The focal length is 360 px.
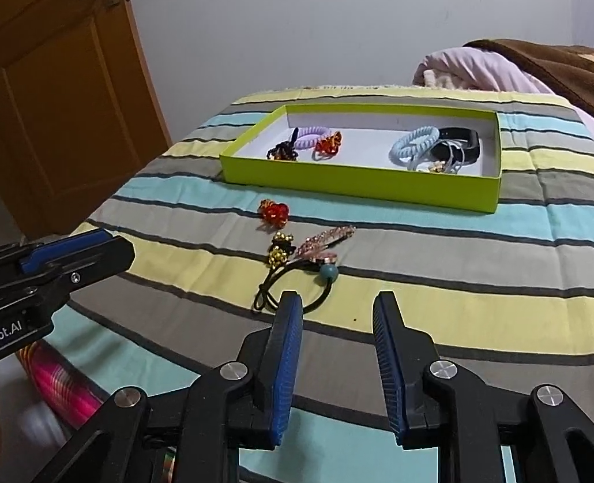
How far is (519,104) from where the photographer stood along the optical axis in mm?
407

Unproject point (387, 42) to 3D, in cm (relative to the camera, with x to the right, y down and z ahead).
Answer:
(36.7, -83.2, 128.5)

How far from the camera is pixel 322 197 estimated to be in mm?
327

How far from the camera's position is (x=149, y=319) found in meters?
0.249

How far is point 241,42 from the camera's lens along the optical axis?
1.267 metres

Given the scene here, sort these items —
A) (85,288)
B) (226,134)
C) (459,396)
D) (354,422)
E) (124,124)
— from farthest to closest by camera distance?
(124,124)
(226,134)
(85,288)
(354,422)
(459,396)

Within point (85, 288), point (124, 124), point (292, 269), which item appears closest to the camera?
point (292, 269)

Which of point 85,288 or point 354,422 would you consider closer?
point 354,422

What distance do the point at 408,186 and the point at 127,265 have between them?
0.725ft

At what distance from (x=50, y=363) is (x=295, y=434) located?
204 mm

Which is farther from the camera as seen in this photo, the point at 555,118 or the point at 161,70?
the point at 161,70

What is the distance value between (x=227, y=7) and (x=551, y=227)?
1397 millimetres

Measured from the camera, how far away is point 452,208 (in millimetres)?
276

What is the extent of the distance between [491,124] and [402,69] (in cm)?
121.4

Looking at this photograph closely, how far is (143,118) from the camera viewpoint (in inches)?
42.83

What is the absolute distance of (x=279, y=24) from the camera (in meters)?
1.228

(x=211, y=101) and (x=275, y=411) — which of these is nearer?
(x=275, y=411)

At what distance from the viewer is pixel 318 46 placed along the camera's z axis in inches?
50.87

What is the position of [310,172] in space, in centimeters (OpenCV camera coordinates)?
(1.2, -6.3, 32.1)

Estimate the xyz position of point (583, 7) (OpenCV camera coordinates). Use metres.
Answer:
(1.478, -1.213, 1.081)

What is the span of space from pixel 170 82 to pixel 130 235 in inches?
50.02

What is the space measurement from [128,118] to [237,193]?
3.179 feet

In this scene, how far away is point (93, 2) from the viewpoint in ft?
2.647
